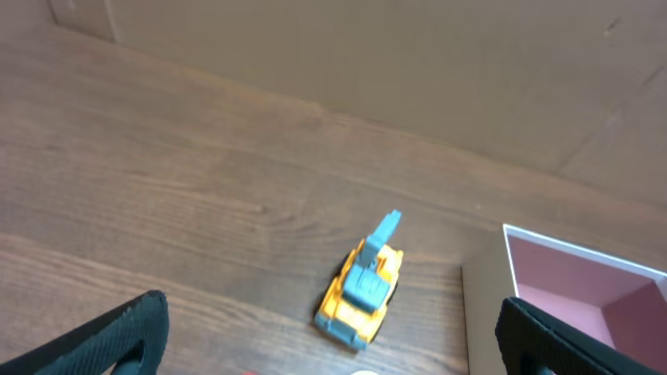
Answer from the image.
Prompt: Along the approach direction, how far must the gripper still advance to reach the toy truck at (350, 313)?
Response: 15.3 cm

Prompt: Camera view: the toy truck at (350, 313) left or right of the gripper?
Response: Right

